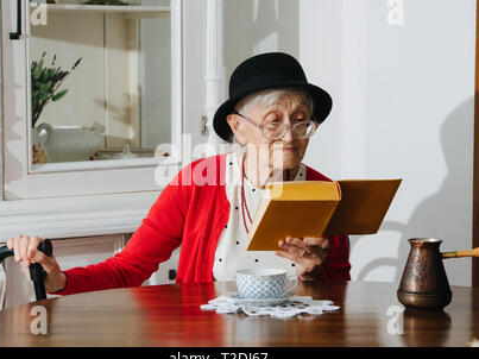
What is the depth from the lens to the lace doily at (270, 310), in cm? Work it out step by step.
Edge pixels: (200, 307), (339, 307)
Physical span across the view ≈ 22.1 cm
Span in the image = 339 - 200 = 139 px
Focal length ≈ 1420 px
Depth = focal length × physical span / span in the image = 1420 × 22.1 / 139 = 225.8 cm
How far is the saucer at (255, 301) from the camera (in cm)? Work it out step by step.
Edge pixels: (227, 296), (289, 298)
Physical span across the view ≈ 10.0 cm
Span in the image = √((289 - 227)² + (298 - 296)²) = 62 px
Depth = focal length × physical span / span in the image = 1420 × 10.0 / 62 = 229.0 cm
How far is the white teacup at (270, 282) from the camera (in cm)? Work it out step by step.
Edge pixels: (235, 284), (297, 284)
Physical span across the view ≈ 9.8 cm
Span in the image = 297 - 235 = 62 px
Depth = focal length × physical span / span in the image = 1420 × 9.8 / 62 = 224.5 cm
